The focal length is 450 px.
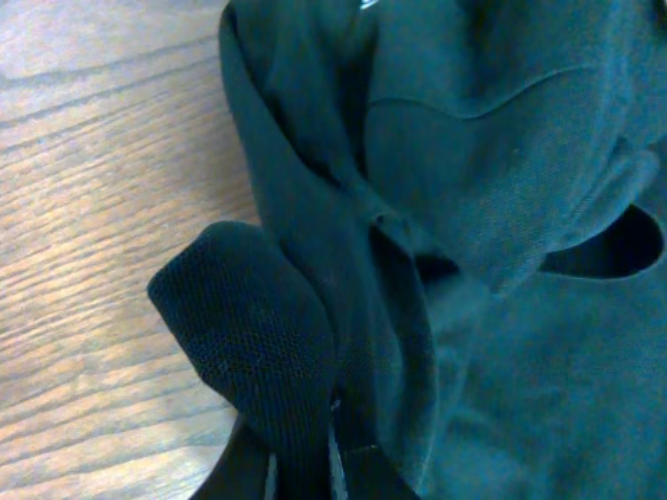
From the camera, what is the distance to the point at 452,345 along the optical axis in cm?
21.7

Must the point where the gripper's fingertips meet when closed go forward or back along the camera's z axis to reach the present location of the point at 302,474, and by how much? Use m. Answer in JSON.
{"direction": "back", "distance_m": 0.017}

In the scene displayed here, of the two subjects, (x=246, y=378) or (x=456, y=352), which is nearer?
(x=246, y=378)

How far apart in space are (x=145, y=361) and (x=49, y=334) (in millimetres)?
55

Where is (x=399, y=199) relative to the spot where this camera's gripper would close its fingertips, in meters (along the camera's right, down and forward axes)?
(0.034, -0.054, 0.092)

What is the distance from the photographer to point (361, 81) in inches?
7.90

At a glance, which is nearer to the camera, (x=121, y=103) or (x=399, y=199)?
(x=399, y=199)

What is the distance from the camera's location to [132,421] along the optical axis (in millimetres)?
230

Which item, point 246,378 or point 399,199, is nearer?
point 246,378

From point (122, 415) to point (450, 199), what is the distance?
0.196 m

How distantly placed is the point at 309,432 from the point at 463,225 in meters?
0.121

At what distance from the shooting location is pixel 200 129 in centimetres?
23.4

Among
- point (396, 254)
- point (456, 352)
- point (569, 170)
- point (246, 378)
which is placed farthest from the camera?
point (456, 352)

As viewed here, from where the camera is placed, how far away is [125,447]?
0.230 metres

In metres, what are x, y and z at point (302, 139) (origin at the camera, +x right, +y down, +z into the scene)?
(-0.014, -0.050, 0.203)

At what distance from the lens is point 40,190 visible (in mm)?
232

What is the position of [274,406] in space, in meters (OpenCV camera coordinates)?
(-0.010, 0.027, 0.077)

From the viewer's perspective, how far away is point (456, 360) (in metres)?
0.218

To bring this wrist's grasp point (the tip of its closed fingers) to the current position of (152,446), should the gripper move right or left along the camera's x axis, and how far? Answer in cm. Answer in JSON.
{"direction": "left", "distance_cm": 8.8}

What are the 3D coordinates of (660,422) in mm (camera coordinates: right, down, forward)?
(156, 83, 224)

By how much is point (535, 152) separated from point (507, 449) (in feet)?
0.467

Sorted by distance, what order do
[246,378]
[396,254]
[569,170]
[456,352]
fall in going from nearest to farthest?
[246,378]
[569,170]
[396,254]
[456,352]

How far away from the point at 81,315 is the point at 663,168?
0.295m

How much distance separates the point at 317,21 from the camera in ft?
0.689

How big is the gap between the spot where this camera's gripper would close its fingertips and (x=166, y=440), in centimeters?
17.1

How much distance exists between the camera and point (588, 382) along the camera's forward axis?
0.738ft

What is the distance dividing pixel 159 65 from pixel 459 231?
0.582ft
